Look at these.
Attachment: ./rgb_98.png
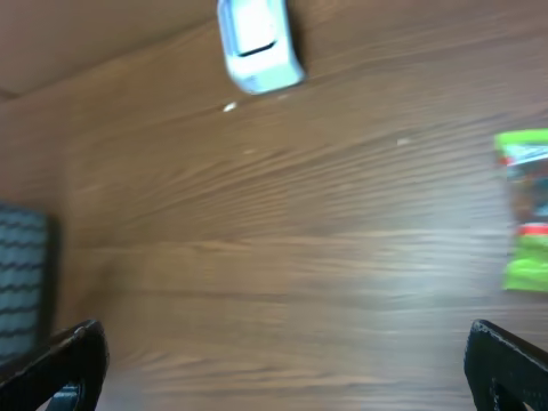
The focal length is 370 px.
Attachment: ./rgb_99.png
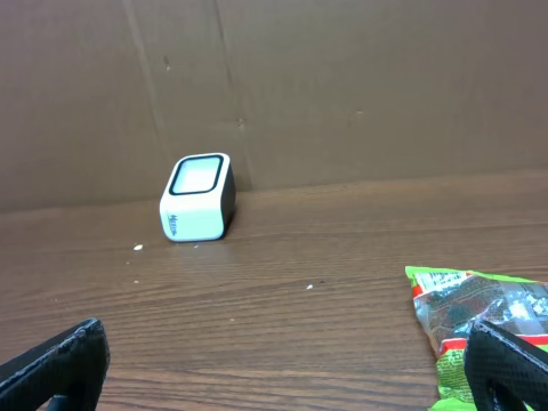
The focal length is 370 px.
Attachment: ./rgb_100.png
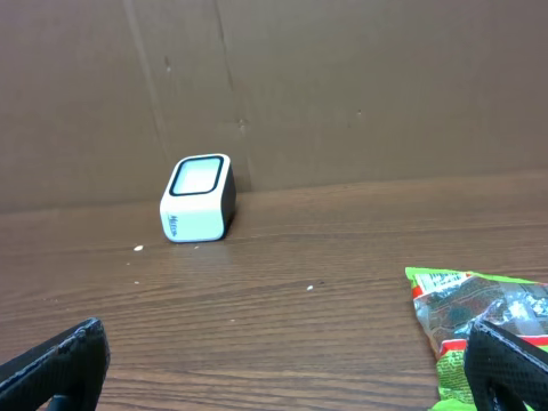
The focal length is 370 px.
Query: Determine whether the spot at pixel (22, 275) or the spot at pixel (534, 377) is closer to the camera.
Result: the spot at pixel (534, 377)
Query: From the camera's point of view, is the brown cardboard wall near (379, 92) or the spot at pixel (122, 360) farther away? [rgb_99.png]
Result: the brown cardboard wall near (379, 92)
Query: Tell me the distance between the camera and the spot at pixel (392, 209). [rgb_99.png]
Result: 51.3 centimetres
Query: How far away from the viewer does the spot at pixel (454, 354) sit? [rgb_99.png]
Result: 24.9 centimetres
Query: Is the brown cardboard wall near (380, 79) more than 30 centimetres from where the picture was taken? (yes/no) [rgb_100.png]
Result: yes
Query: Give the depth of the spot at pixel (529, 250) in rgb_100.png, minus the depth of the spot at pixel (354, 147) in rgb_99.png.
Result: -20.5 centimetres
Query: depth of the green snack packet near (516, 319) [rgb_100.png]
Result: 25.3 centimetres
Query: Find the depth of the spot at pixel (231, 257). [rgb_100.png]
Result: 47.4 centimetres
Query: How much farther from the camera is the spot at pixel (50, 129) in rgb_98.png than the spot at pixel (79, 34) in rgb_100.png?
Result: 21.5 centimetres
